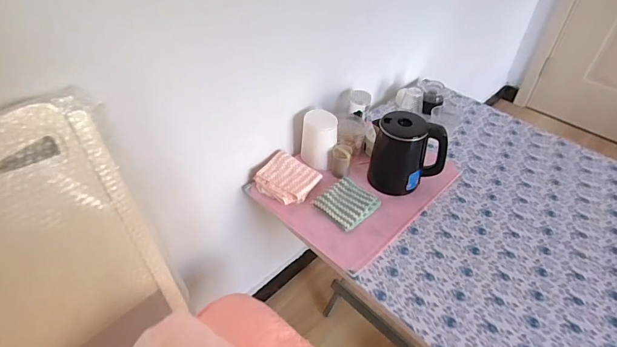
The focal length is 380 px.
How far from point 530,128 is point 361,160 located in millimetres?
615

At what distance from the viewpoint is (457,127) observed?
1202 millimetres

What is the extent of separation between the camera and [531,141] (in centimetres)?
117.2

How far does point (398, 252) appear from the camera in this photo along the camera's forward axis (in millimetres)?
821

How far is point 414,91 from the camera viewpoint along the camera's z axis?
1184mm

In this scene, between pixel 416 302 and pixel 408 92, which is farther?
pixel 408 92

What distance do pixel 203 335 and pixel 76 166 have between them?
0.326 m

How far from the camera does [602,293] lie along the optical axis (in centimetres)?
76.9

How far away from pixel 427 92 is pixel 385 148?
0.422 meters

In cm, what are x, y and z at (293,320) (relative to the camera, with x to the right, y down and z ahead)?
(-5.3, 52.2, 135.7)

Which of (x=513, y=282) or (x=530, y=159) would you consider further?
(x=530, y=159)

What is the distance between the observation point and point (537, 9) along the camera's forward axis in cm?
237.8

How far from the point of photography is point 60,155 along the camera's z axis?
0.544 meters

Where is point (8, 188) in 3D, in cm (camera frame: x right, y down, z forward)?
(-40.6, 2.0, 51.5)

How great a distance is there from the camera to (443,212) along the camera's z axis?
3.021ft

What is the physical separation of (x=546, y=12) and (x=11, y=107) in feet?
9.155

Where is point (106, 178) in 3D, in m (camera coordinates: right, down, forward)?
(-0.316, 0.007, 0.596)

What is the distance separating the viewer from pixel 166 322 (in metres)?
0.623

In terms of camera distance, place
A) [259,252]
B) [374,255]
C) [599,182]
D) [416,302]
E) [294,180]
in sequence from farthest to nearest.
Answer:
[259,252]
[599,182]
[294,180]
[374,255]
[416,302]

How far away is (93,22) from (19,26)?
0.175m

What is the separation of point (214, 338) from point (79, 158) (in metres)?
0.347

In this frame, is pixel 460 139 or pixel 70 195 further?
pixel 460 139

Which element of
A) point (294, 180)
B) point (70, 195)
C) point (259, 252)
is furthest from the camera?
point (259, 252)
